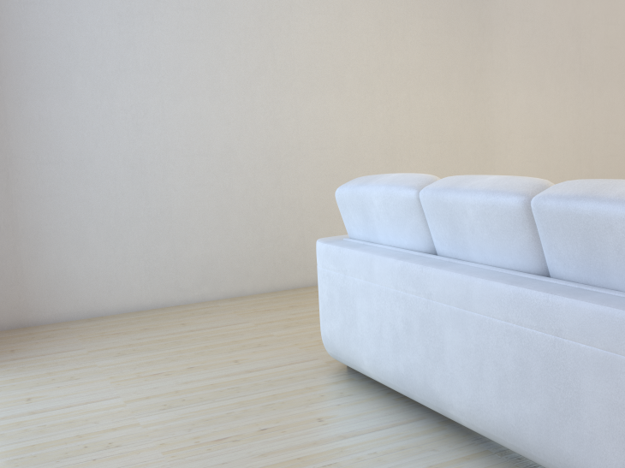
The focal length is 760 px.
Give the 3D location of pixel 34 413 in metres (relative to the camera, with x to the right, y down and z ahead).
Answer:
(-1.08, 0.70, 2.99)

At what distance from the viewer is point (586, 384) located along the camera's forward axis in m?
1.88

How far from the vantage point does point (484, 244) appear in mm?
2388

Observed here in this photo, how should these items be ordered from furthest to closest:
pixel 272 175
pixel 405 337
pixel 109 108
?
pixel 272 175 → pixel 109 108 → pixel 405 337

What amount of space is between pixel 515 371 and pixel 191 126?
319 cm

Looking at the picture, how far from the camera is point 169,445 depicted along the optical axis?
8.48 feet

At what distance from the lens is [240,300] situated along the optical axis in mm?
4920

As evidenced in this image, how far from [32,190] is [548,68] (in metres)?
3.96

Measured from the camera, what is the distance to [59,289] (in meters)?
4.56

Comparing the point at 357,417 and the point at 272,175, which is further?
the point at 272,175

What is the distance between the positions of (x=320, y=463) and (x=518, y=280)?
838 millimetres

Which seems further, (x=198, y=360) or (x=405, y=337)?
(x=198, y=360)

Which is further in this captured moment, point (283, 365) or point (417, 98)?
point (417, 98)

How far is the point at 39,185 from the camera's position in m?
4.47

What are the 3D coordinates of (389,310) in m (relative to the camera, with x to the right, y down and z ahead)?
(0.28, 0.28, 2.74)

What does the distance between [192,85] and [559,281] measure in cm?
324

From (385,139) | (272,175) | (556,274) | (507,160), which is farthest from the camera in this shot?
(507,160)

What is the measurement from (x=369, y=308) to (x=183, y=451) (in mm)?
857

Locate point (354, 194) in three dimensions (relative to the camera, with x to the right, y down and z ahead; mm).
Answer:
(168, -159, 3061)

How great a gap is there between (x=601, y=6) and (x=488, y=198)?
4658 mm

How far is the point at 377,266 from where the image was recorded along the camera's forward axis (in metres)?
2.79

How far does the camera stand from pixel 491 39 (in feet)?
18.8

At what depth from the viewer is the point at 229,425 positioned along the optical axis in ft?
8.96
